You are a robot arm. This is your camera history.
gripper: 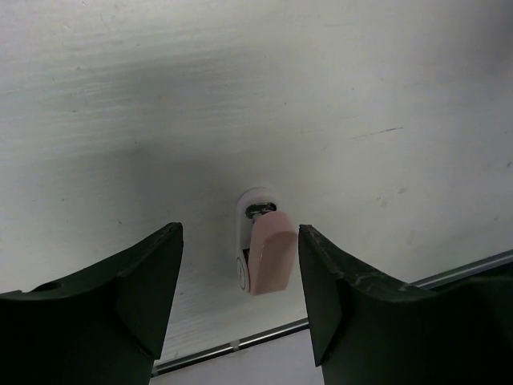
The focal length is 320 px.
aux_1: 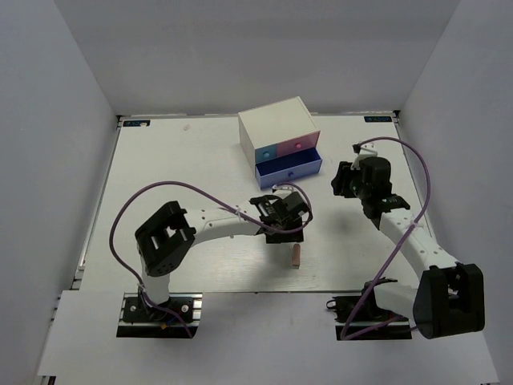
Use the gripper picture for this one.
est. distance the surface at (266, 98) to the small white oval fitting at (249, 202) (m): 0.060
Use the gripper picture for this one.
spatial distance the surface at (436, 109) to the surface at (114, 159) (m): 0.196
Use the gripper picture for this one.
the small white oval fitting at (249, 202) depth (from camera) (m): 0.189
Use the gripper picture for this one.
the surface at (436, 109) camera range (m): 0.200
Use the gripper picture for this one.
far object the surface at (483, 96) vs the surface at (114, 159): surface at (483, 96)
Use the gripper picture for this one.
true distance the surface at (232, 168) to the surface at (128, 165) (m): 0.055
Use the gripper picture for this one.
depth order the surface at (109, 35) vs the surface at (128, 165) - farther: surface at (128, 165)
